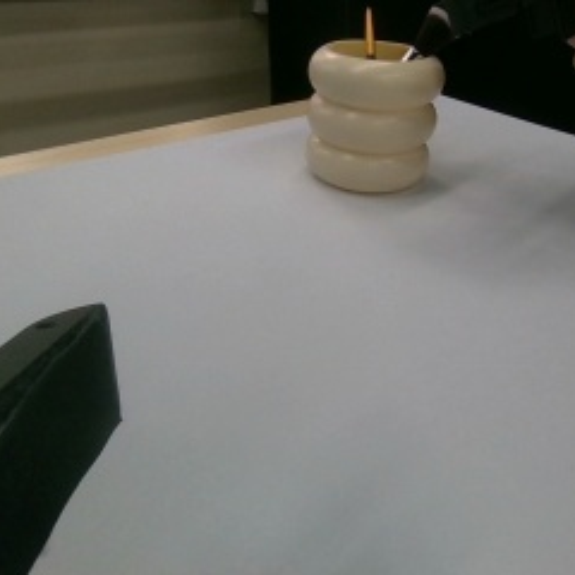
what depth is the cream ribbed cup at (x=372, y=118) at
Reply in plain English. In this image, the depth of the cream ribbed cup at (x=372, y=118) is roughly 0.375 m.
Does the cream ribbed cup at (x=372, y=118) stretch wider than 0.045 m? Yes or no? yes
